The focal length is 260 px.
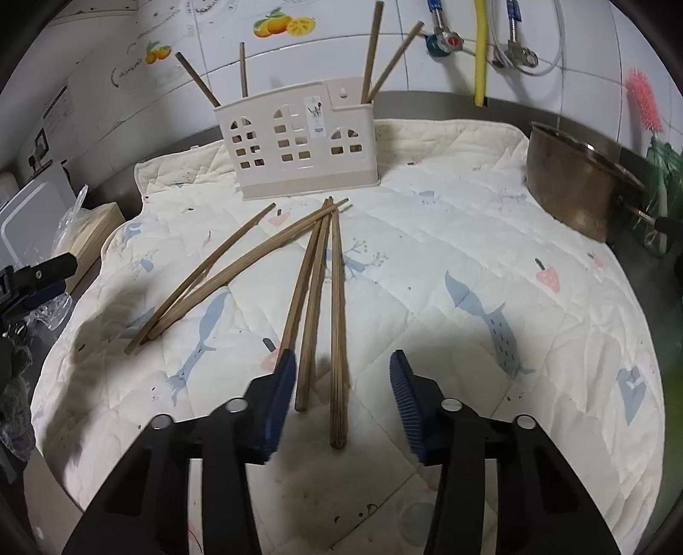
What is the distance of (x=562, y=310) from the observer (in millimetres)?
143

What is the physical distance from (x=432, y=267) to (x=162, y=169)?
0.492 meters

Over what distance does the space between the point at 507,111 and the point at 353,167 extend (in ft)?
1.027

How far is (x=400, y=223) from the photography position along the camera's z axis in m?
0.244

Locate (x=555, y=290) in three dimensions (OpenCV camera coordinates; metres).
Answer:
(0.170, 0.000, 0.157)

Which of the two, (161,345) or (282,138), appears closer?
(161,345)

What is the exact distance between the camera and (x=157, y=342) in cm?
18.2

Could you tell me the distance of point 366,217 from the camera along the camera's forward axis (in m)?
0.258

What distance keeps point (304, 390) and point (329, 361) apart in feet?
0.080

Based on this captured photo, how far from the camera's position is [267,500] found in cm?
9.6

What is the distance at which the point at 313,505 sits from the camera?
0.093m

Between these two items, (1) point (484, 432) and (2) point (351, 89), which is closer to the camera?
(1) point (484, 432)

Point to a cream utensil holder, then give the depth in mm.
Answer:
(299, 141), 271 mm

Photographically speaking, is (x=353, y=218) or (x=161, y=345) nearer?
(x=161, y=345)

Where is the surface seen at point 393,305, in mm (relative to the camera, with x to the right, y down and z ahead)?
(36, 10, 175)

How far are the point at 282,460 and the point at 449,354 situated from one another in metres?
0.110

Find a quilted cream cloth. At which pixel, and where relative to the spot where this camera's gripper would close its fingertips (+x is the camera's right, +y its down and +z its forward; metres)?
(491, 265), offset (0.121, -0.057, 0.057)

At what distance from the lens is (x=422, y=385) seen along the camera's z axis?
0.089 metres

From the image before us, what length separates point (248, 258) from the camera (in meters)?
0.232

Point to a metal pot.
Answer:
(581, 188)
